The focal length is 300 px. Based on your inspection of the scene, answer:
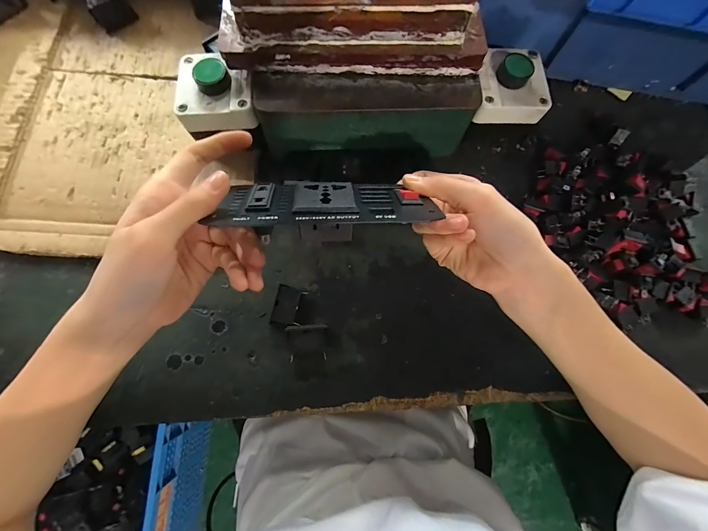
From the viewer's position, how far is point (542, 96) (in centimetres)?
27.1

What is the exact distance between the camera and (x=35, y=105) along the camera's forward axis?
300mm

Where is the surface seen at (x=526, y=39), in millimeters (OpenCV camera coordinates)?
(178, -234, 310)

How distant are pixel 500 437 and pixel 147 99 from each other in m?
1.137

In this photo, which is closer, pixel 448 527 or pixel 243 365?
pixel 448 527

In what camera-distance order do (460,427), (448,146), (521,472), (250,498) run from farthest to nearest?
(521,472), (460,427), (250,498), (448,146)

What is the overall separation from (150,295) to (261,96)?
179 millimetres

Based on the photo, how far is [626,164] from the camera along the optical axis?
0.963ft

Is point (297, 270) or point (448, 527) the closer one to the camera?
point (448, 527)

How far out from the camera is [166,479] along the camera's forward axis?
0.637m

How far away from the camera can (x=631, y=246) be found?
0.269m

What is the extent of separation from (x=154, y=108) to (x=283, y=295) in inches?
9.69

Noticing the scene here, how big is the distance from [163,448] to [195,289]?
62.2 cm

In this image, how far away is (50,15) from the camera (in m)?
0.328

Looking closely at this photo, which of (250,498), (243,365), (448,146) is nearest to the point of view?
(243,365)

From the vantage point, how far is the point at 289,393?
0.254 meters

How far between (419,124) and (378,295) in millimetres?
161

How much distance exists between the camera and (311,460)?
0.330 meters

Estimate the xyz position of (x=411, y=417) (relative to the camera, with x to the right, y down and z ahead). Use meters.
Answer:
(0.069, 0.184, 0.361)

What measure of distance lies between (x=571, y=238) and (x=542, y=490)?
38.69 inches

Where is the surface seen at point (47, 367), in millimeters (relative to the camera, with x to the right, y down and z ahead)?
(-182, 61, 178)

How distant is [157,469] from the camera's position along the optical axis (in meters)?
0.607
